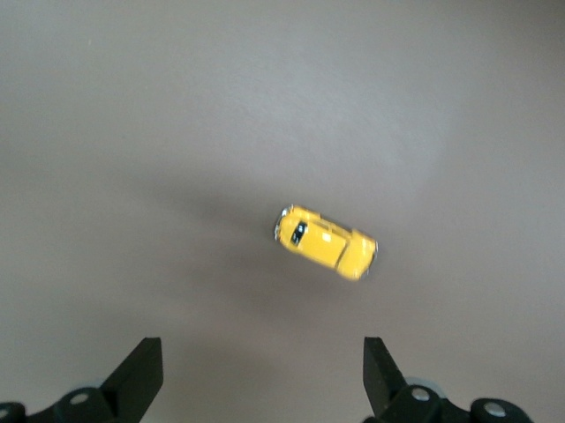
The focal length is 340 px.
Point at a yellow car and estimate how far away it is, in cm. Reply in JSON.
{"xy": [344, 250], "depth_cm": 35.2}
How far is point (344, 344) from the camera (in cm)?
40.1
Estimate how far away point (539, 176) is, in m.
0.361
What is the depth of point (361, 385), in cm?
41.1
